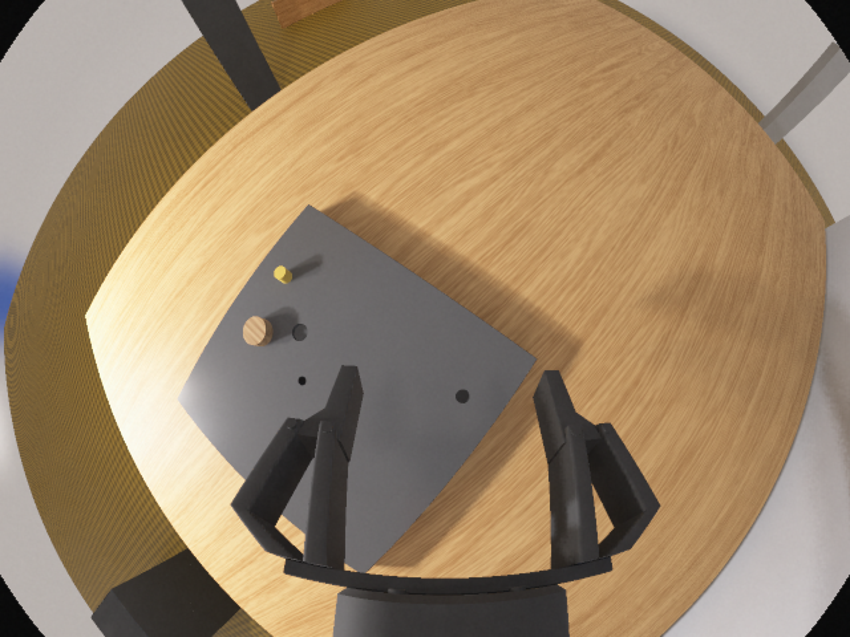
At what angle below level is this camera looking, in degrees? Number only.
79

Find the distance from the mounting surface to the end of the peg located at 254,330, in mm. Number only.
11

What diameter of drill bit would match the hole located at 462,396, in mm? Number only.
10

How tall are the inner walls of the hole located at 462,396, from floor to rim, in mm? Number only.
8

